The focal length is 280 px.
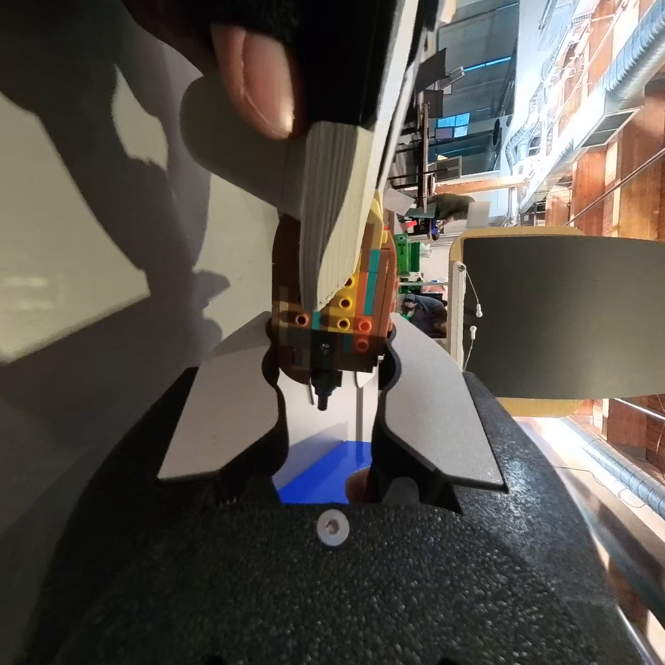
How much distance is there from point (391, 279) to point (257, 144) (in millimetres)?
59

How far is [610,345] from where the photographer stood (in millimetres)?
506

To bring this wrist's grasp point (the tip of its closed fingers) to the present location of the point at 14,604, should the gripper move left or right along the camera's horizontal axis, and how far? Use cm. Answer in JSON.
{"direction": "left", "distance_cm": 9.9}

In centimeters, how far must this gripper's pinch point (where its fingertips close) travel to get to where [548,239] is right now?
53.7

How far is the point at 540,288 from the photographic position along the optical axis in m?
0.50

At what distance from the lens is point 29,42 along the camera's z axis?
0.09 metres

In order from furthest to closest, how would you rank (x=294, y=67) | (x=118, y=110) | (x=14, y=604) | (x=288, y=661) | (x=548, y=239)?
(x=548, y=239) → (x=118, y=110) → (x=14, y=604) → (x=294, y=67) → (x=288, y=661)

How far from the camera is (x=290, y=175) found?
0.257ft

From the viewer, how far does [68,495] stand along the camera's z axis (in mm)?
99

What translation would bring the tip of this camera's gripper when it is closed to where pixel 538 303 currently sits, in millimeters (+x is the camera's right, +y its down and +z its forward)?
(367, -43, 352)

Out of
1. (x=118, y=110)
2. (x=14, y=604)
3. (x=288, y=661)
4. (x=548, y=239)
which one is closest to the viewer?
(x=288, y=661)

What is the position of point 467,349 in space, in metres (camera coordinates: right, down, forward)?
(0.246, 0.031, 0.509)

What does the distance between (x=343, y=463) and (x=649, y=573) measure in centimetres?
398.1

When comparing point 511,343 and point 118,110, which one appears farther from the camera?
point 511,343

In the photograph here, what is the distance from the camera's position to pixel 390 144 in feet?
0.35

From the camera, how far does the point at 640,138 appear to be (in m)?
3.29

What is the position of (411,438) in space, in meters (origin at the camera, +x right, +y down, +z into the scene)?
(0.020, 0.027, 0.070)

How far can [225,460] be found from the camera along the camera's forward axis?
6.4 centimetres

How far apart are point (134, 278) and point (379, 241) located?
0.10 metres

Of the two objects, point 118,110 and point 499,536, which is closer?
point 499,536

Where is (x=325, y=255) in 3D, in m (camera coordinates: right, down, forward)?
(-0.002, -0.023, 0.083)

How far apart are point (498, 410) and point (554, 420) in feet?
17.70

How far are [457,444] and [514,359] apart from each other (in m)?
0.53

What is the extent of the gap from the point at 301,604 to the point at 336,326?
0.08 meters

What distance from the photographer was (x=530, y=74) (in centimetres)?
471.7

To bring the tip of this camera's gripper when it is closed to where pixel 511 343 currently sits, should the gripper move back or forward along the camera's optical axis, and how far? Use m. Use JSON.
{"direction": "forward", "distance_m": 0.357}
